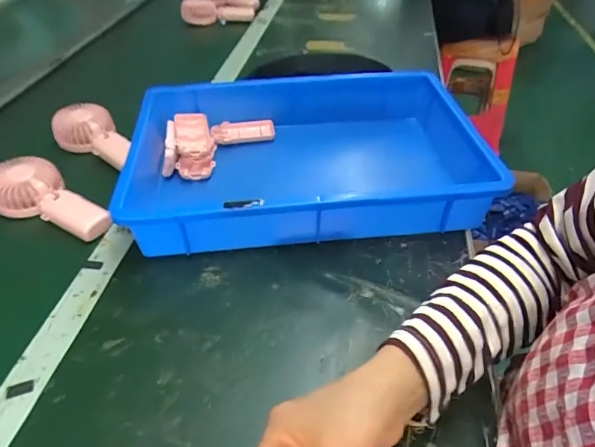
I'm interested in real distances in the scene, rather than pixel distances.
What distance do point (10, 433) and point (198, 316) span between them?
0.18 meters

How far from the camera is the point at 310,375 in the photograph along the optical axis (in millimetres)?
392

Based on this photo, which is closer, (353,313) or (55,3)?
(353,313)

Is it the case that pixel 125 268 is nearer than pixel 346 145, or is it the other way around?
pixel 125 268

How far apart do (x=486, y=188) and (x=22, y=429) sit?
0.50m

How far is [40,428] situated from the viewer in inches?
14.10

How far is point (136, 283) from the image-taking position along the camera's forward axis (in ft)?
1.55

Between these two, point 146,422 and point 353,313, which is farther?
point 353,313

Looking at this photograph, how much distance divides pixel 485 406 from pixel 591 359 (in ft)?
0.58

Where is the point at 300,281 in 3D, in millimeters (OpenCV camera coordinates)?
(3, 65, 473)

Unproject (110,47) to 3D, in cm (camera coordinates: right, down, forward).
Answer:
(-59.5, -55.9, 135.3)

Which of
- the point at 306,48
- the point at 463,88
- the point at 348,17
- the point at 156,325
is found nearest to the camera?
the point at 156,325

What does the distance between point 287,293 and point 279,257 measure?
5.3 centimetres

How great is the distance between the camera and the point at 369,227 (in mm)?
500

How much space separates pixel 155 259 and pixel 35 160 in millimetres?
243

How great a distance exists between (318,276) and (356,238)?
0.07 m

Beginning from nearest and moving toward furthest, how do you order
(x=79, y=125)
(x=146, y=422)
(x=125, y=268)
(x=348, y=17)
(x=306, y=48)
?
(x=146, y=422), (x=125, y=268), (x=79, y=125), (x=306, y=48), (x=348, y=17)

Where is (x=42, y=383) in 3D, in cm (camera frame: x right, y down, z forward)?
(-23.4, 14.6, 38.9)

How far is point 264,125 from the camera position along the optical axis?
675 millimetres

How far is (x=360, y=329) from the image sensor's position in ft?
1.40

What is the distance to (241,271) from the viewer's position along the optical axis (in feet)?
1.59

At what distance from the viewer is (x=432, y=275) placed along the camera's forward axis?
0.47 m

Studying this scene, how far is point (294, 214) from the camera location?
0.46 meters
